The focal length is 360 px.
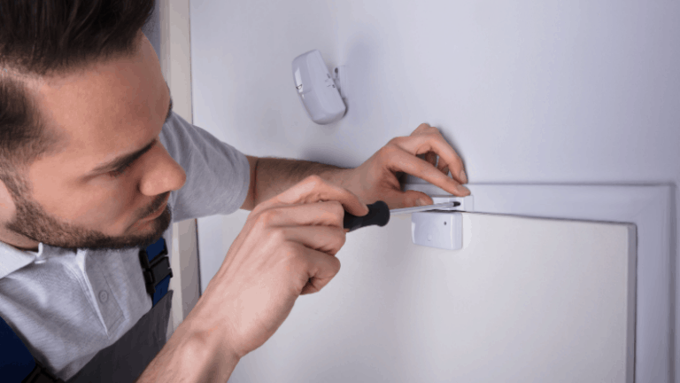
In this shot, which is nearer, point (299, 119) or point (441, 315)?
point (441, 315)

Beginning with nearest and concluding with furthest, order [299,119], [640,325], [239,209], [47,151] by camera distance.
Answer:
[640,325], [47,151], [299,119], [239,209]

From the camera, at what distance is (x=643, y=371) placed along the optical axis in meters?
0.34

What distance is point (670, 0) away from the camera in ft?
0.99

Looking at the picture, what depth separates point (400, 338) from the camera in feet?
1.82

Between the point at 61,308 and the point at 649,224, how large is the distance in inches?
29.9

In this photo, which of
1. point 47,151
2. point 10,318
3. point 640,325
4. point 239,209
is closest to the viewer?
point 640,325

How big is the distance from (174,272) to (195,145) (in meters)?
0.58

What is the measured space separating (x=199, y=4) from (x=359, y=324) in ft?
3.22

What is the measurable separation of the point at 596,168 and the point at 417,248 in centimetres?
25

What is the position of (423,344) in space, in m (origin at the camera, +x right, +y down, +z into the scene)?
(0.12, 0.22, 0.52)

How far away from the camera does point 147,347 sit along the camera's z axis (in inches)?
32.1

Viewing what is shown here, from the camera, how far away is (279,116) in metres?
0.79

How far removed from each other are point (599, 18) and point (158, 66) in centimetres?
51

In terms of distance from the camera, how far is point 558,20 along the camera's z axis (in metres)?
0.37

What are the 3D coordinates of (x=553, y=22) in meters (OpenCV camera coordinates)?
(0.22, -0.18, 0.37)

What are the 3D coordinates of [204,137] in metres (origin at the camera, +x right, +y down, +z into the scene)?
(-0.30, -0.12, 0.80)

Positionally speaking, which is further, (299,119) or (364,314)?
(299,119)

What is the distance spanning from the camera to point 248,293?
388mm

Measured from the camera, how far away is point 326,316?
0.70 m

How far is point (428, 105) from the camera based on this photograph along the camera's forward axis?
1.66ft

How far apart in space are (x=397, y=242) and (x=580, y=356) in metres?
0.27
